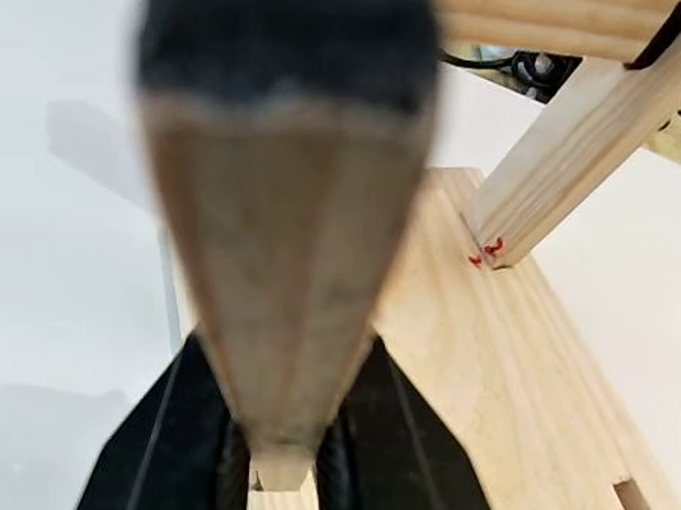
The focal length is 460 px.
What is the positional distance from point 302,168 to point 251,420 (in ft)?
0.130

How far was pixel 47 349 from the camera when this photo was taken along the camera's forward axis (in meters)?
0.163

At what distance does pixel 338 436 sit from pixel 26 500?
0.457 ft

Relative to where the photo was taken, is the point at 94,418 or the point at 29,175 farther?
the point at 29,175

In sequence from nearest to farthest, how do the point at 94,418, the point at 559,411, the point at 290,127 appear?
the point at 290,127 < the point at 94,418 < the point at 559,411

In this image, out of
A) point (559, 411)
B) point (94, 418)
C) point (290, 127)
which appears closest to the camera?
point (290, 127)

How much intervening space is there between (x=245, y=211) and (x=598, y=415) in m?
0.223

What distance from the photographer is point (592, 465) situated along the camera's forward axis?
19.0 centimetres

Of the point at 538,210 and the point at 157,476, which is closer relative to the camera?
the point at 157,476

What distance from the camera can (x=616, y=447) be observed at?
0.662ft

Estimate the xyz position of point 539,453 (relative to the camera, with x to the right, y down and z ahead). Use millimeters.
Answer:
(78, 78, 184)

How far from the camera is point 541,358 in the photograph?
0.221 meters

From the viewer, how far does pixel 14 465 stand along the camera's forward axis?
13.8 centimetres

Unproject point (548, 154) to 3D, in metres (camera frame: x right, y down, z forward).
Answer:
(0.090, -0.043, 0.220)

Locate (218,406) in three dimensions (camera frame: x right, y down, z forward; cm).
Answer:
(-1.7, 2.1, 6.1)

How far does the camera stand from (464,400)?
189 mm

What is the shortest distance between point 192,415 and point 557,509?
16.6 cm

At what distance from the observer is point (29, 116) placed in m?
0.226

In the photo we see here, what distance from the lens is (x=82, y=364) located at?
16.4 cm

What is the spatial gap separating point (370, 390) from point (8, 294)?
0.173 metres

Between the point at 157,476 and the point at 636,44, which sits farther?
the point at 636,44

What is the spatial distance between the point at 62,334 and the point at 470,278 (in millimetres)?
189

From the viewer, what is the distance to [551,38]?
0.162 m
